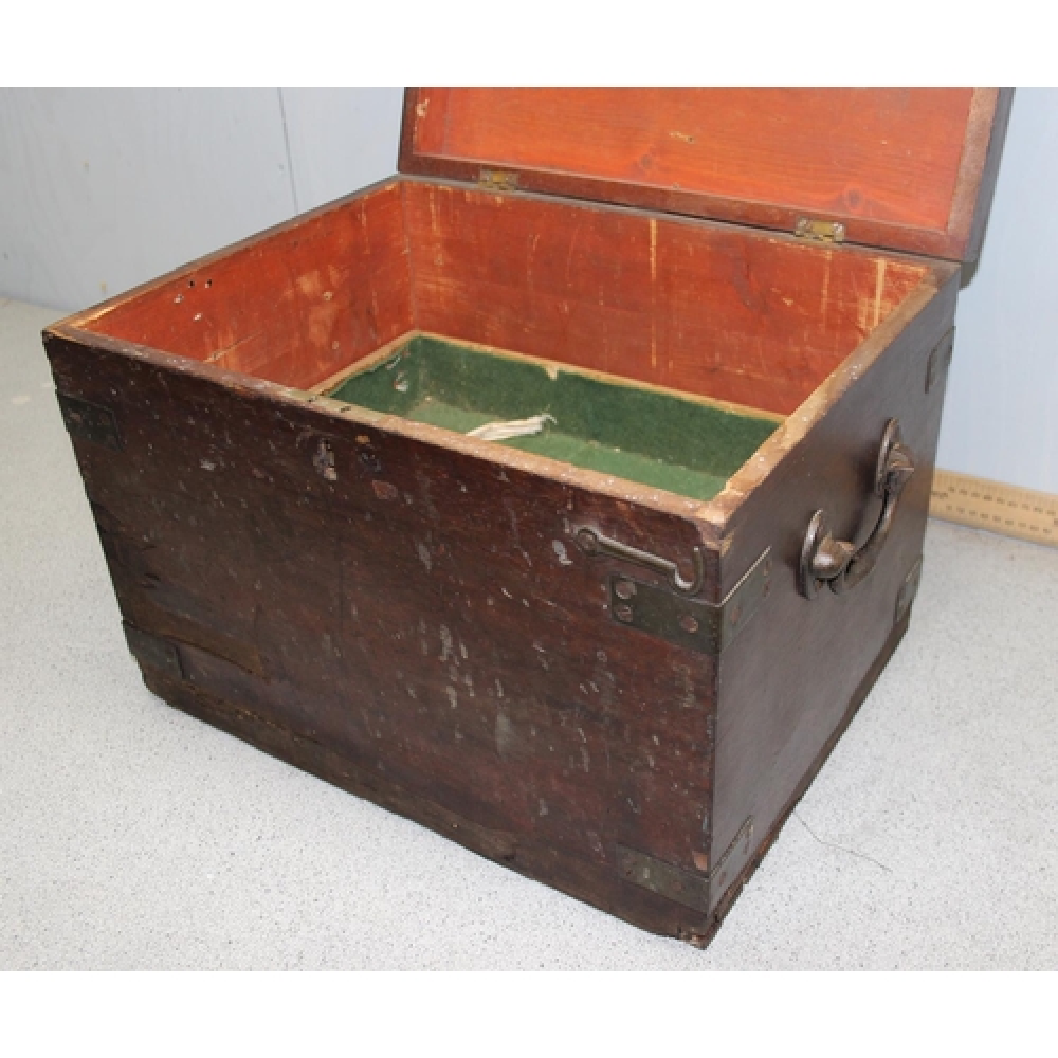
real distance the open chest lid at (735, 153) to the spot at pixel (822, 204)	6.8 centimeters
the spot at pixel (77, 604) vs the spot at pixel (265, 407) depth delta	32.8 centimeters
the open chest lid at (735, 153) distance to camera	122.0 centimeters
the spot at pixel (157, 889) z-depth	111.1 centimeters
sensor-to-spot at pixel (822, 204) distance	119.2 centimeters
